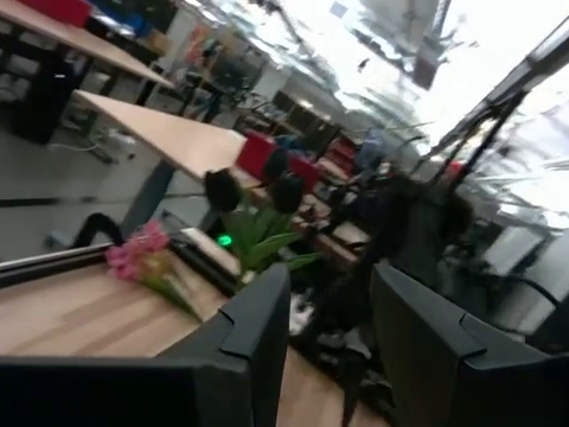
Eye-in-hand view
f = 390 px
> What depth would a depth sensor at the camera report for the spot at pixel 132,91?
About 3.83 m
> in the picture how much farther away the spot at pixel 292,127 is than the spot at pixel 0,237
About 3.39 m
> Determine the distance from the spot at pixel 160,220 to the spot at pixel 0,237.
About 1.22 m
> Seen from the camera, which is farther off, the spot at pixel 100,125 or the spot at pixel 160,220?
The spot at pixel 100,125
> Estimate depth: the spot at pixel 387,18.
About 4.85 m
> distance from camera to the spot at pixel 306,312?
About 0.88 m
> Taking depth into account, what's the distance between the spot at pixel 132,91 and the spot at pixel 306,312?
About 3.62 m
